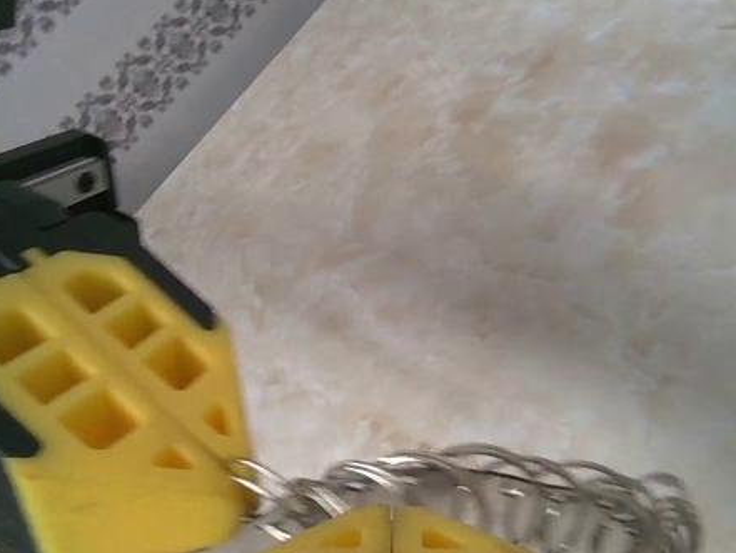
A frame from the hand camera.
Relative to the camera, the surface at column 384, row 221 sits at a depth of 18.2 in.
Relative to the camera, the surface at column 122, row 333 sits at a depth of 5.3 in.
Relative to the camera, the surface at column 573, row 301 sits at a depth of 13.2 in.
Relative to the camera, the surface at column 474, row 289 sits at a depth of 14.9 in.
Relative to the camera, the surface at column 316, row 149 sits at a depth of 22.8 in.
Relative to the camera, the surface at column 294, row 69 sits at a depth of 28.1 in.
